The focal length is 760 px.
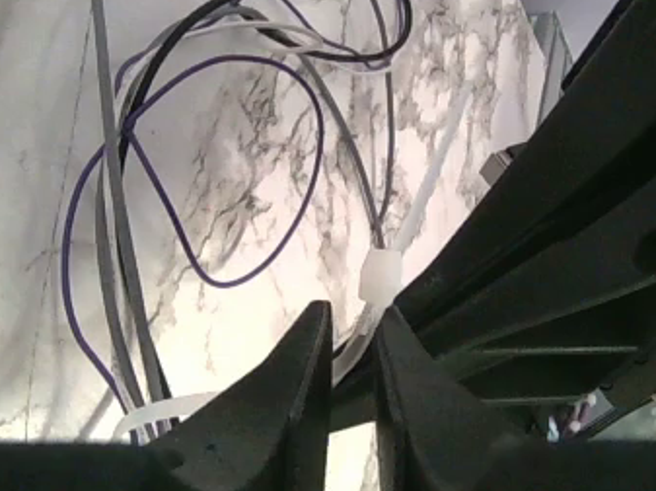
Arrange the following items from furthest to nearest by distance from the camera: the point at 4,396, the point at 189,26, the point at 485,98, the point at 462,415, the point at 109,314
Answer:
1. the point at 485,98
2. the point at 189,26
3. the point at 109,314
4. the point at 4,396
5. the point at 462,415

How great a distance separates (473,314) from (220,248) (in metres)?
0.116

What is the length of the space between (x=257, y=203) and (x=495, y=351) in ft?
0.412

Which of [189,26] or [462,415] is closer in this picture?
[462,415]

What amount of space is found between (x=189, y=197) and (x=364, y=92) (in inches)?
5.19

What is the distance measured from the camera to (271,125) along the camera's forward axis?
28.2 cm

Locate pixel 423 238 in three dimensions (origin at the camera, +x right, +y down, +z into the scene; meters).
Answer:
(0.047, -0.004, 0.373)

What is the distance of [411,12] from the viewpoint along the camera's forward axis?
40.0 centimetres

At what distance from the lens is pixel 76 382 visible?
198 mm

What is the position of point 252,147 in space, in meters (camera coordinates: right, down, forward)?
(-0.027, -0.035, 0.272)

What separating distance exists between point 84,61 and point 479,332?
0.135m

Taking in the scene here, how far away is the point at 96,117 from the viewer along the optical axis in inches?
8.46

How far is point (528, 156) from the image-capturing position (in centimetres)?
15.5

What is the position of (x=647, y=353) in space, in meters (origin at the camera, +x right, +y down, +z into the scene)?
(0.078, 0.026, 0.183)

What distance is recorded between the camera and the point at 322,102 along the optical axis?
0.314m

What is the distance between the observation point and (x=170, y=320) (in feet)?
0.746

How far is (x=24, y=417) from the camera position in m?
0.185

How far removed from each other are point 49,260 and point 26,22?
6.3cm

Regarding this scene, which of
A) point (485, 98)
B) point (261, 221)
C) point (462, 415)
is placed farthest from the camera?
point (485, 98)

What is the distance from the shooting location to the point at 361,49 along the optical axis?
1.141 feet

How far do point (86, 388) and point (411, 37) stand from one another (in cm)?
26.7

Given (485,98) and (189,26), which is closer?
(189,26)

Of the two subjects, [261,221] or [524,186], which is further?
[261,221]
